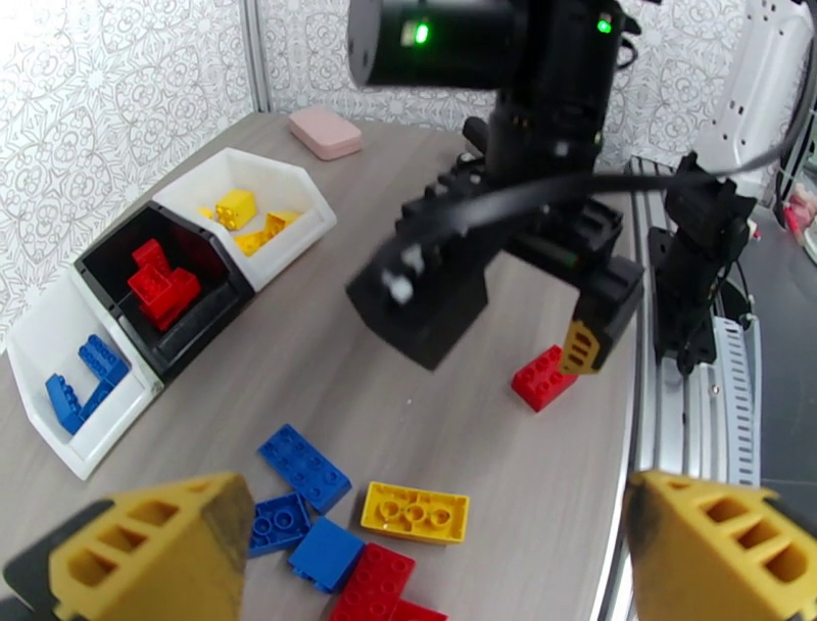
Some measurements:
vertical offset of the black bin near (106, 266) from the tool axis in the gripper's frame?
Down: 4.7 centimetres.
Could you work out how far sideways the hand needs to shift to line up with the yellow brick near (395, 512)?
Left: 2.3 centimetres.
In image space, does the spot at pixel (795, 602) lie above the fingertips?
No.
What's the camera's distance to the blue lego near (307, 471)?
25.9 centimetres.
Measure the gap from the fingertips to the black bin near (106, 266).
43.9 centimetres.
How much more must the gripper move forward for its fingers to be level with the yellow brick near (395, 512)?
9.7 centimetres.
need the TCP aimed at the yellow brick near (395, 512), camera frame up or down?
Down.
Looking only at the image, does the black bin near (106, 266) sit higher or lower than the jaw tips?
Higher.
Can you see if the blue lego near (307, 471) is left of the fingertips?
Yes.
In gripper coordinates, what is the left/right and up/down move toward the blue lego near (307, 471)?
Left: 8.3 centimetres, down: 13.8 centimetres.
